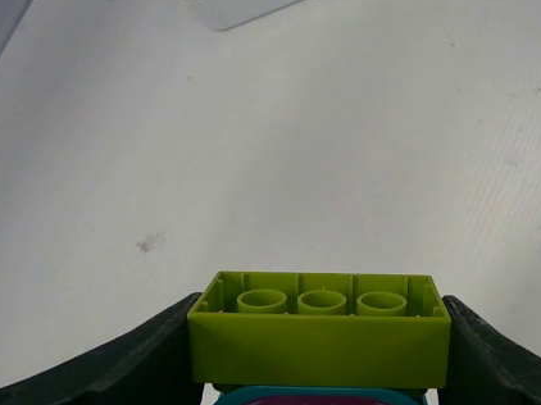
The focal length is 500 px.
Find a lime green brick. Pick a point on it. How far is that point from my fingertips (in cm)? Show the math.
Where the fingertips would meet: at (317, 307), depth: about 14.9 cm
Lime green brick: at (314, 326), depth: about 11.8 cm
Forward = object depth - fingertip depth = 11.8 - 14.9 = -3.1 cm
Right of the fingertips: about 0.1 cm
Down from the fingertips: about 0.1 cm
Total distance = sqrt(forward^2 + right^2 + down^2) = sqrt((-3.1)^2 + 0.1^2 + 0.1^2) = 3.1 cm
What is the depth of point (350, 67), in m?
0.37
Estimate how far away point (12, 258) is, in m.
0.42
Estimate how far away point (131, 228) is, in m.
0.40
